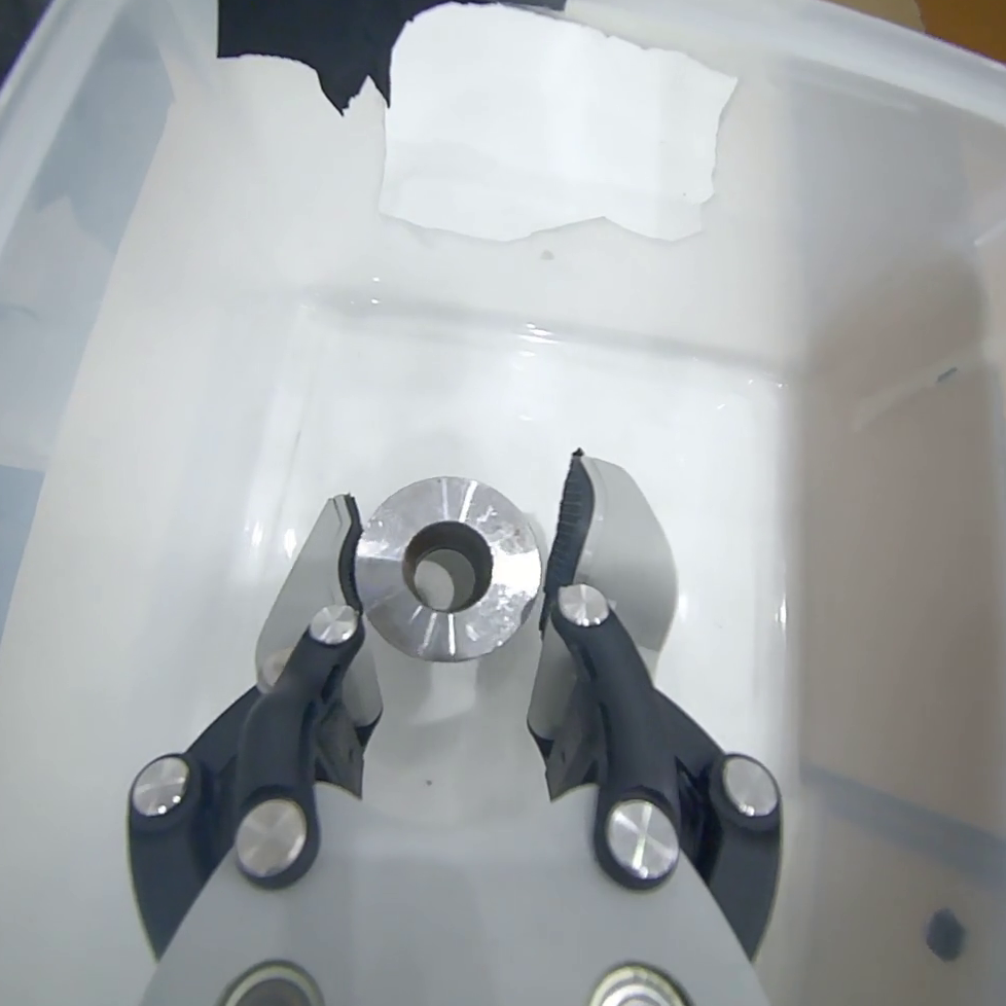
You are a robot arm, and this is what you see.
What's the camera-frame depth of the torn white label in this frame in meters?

approximately 0.101 m

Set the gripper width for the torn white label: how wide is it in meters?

approximately 0.046 m

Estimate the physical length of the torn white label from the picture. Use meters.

approximately 0.069 m

